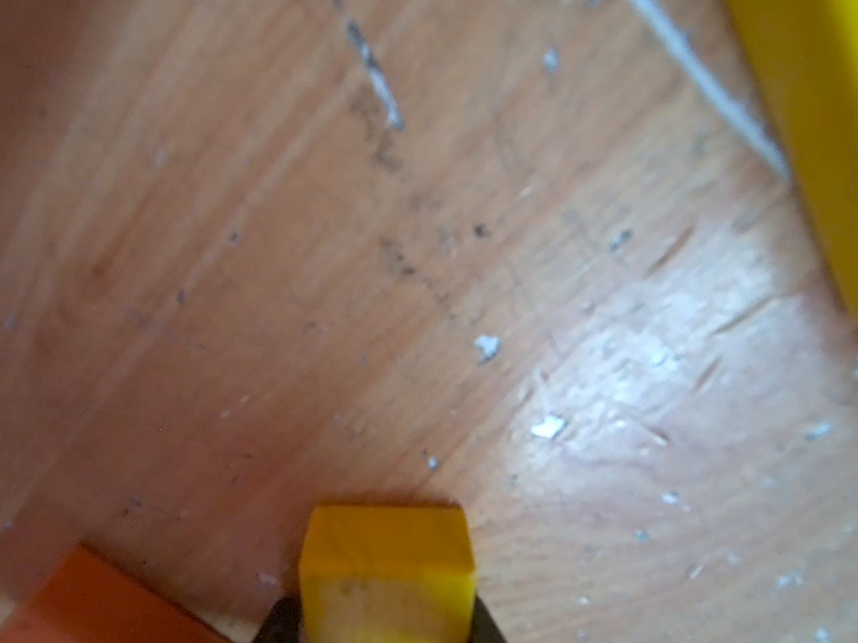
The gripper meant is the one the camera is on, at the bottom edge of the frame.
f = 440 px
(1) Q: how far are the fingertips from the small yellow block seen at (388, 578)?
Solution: Approximately 0.031 m.
